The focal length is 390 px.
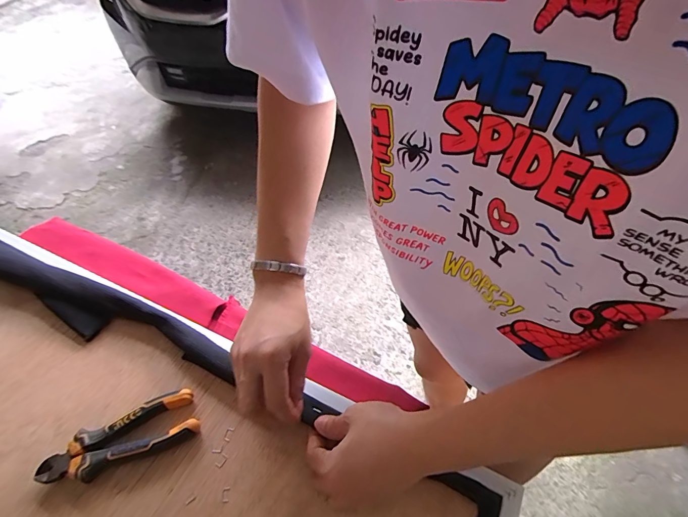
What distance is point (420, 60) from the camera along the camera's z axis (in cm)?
23.1

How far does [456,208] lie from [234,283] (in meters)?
1.306

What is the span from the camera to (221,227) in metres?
1.673

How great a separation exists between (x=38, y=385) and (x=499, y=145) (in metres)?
0.536

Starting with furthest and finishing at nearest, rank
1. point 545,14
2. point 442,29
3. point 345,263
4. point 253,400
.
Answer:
point 345,263 > point 253,400 > point 442,29 > point 545,14

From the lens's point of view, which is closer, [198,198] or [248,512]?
[248,512]

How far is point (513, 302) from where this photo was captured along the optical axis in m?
0.282

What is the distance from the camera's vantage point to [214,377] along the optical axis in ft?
1.463

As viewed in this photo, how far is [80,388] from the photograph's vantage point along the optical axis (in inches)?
17.32

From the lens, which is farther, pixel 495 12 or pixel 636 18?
pixel 495 12

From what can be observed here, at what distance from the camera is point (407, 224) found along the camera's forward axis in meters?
0.331

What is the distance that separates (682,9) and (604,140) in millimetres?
53

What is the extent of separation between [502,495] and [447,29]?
15.45 inches

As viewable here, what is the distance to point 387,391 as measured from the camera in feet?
1.537

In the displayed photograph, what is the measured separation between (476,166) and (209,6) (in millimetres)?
1527

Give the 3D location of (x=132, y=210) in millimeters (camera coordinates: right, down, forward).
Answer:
(-934, -213, 1712)

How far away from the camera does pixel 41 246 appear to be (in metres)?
0.596

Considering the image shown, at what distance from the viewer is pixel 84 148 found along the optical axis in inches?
80.03

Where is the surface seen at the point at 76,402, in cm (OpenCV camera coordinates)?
(-29.8, 16.0, 43.1)

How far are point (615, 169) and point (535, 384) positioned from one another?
15.6cm

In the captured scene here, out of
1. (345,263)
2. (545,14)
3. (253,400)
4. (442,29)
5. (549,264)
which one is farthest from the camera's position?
(345,263)

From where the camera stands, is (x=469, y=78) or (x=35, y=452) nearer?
(x=469, y=78)

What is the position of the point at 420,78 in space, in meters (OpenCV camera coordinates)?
(0.047, -0.110, 0.238)
